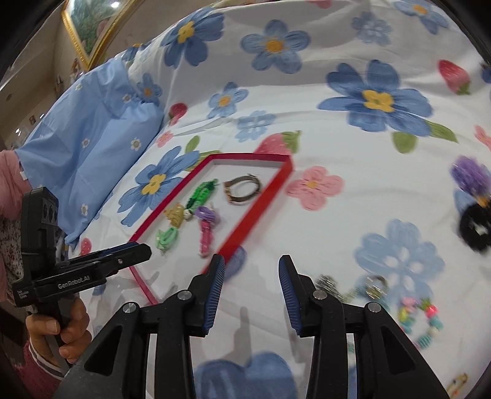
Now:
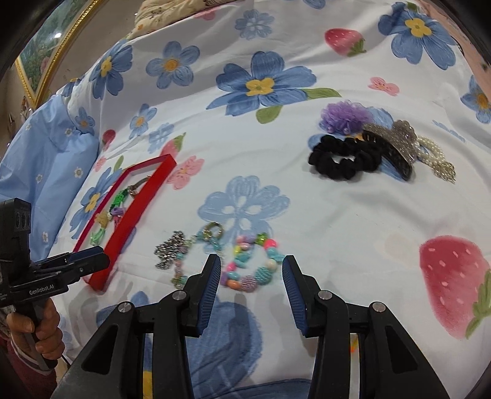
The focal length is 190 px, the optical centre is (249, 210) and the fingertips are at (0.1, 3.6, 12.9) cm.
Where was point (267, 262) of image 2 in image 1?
[428, 327]
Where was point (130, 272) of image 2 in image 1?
[254, 323]
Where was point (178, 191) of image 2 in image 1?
[310, 212]
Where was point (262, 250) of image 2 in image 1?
[425, 315]
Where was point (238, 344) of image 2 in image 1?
out of view
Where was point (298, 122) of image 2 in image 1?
[436, 165]
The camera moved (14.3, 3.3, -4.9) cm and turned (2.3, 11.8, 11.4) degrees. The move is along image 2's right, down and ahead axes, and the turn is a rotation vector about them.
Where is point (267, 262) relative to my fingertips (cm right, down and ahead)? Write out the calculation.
Match in image 1: (428, 327)
Lens distortion: too large to triangulate
Estimated depth ~ 16.0 cm
Right of the camera = (x - centre x) * depth / focal length = (267 - 249) * 16.0 / 190 = 1.5 cm
Down from the camera = (y - centre y) * depth / focal length = (262 - 210) * 16.0 / 190 = 4.4 cm
Offset = (right, down, depth) - fingertips = (1.5, 4.4, 16.0) - (0.1, 3.6, 12.9) = (1.4, 0.8, 3.1) cm
Between the fingers? no
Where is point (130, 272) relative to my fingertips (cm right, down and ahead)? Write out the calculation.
Match in image 1: (254, 323)
Lens distortion: too large to triangulate
Estimated depth ~ 20.8 cm
Right of the camera ~ -16.0 cm
Down from the camera ~ 8.3 cm
Offset = (right, down, depth) - fingertips = (-16.0, 8.3, 20.8) - (0.1, 3.6, 12.9) = (-16.1, 4.7, 7.9) cm
Between the fingers? no
